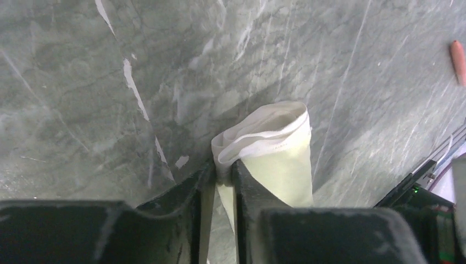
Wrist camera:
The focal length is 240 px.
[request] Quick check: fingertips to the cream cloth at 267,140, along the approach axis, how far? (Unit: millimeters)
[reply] around 8 mm
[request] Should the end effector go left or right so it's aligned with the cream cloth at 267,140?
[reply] right
